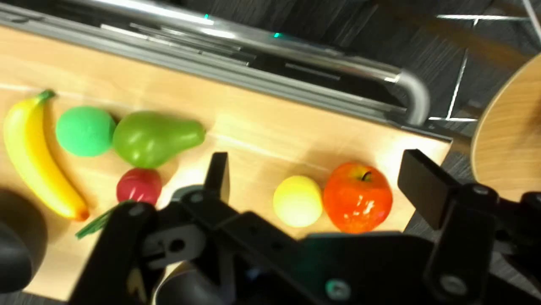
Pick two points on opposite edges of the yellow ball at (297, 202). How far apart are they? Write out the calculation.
True size ≈ 6.3 cm
Endpoints: (295, 175), (299, 227)
Size in pixels = sqrt((299 - 295)^2 + (227 - 175)^2) = 52 px
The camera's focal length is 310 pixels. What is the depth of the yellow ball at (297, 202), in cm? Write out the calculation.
Distance = focal length * true size / size in pixels = 310 * 6.3 / 52 = 37.6 cm
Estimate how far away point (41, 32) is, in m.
0.36
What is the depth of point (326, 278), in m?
0.07
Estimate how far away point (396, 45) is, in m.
0.90
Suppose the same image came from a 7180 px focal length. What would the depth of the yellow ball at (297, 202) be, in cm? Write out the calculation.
Distance = focal length * true size / size in pixels = 7180 * 6.3 / 52 = 869.9 cm
